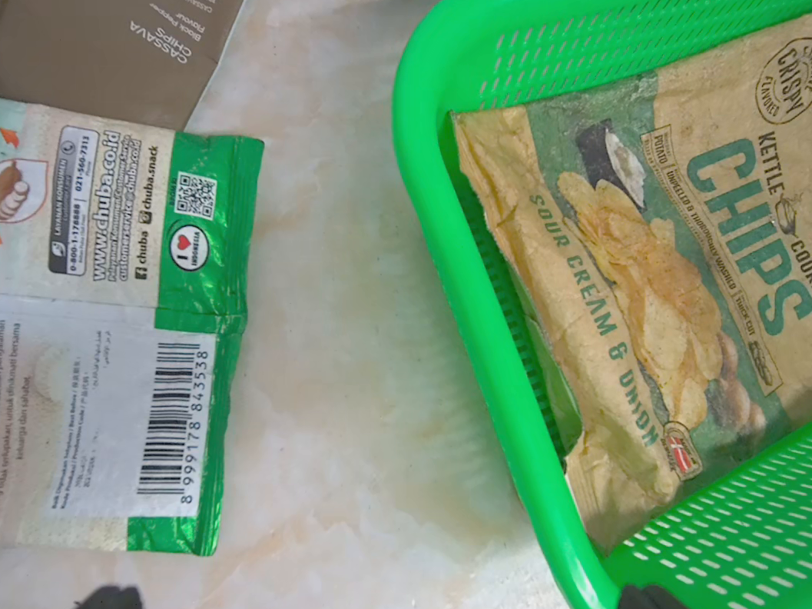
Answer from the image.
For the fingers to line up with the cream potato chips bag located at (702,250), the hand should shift 19 centimeters to the right.
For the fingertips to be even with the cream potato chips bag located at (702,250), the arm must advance 20 centimeters.
